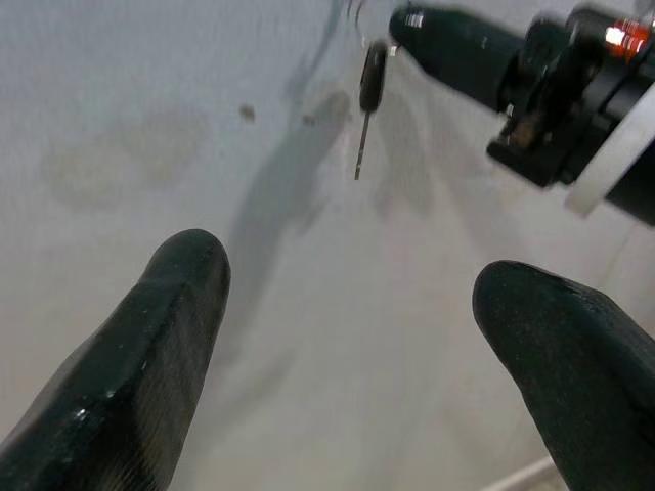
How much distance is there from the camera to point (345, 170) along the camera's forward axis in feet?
0.839

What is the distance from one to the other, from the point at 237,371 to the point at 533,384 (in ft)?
0.886

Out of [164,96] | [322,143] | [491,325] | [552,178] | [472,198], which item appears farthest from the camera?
[472,198]

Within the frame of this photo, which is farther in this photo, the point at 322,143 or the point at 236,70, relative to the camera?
the point at 322,143

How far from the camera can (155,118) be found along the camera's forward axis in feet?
0.646

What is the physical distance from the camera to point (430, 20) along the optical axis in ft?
0.540

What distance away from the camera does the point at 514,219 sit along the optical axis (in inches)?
13.79

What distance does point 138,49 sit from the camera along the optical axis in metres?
0.180

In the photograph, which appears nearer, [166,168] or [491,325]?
[491,325]

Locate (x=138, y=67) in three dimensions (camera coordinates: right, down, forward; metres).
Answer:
(-0.084, -0.078, 0.183)

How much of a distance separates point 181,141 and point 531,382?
0.612 feet

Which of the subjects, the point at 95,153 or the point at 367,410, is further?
the point at 367,410

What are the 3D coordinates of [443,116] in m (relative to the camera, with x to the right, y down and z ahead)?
(0.072, -0.079, 0.260)

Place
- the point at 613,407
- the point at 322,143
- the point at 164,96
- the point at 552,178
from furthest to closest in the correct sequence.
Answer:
the point at 322,143 > the point at 164,96 > the point at 552,178 > the point at 613,407

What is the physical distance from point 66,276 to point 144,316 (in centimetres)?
19.0

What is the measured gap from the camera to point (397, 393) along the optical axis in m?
0.438

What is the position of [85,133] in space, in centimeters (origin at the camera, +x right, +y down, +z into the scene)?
(-11.0, -5.0, 18.9)

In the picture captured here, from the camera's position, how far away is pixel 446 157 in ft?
0.930

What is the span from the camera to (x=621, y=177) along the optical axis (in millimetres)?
135

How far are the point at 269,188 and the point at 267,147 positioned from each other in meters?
0.026

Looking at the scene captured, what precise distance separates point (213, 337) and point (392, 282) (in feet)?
0.844

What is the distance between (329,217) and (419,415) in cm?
32.7

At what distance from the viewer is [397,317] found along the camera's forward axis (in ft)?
1.192
